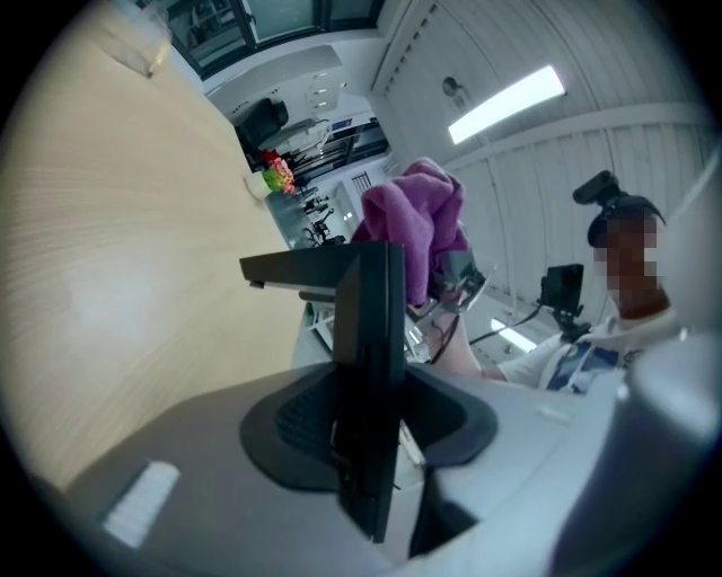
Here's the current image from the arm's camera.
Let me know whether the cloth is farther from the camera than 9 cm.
yes

